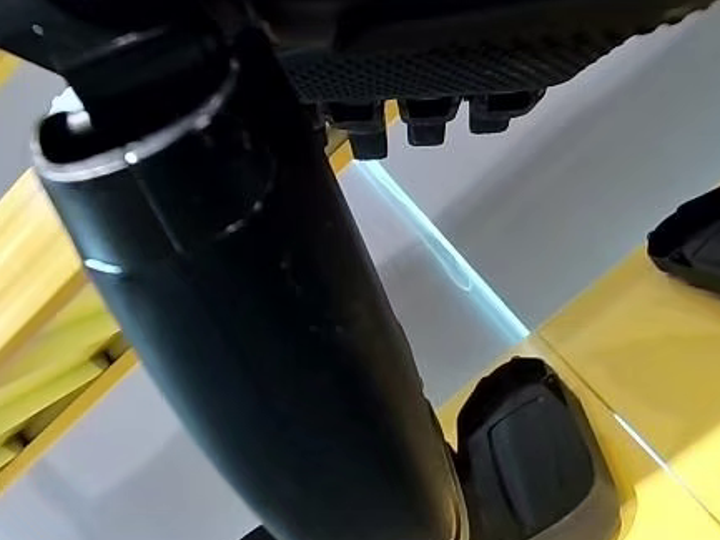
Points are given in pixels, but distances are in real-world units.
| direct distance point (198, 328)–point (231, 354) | 0.5 cm |
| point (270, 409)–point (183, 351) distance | 1.4 cm |
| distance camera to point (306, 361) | 6.7 cm |
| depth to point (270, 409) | 6.8 cm |
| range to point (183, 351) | 6.5 cm |
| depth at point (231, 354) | 6.5 cm |
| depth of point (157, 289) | 6.1 cm |
